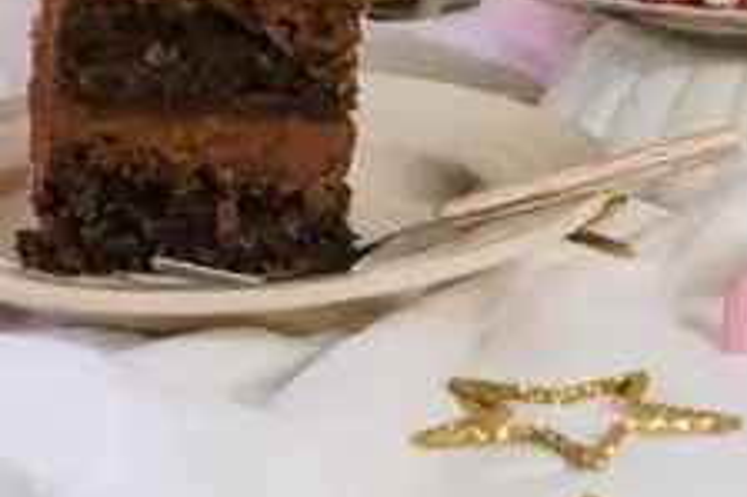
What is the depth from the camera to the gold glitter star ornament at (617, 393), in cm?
133.5
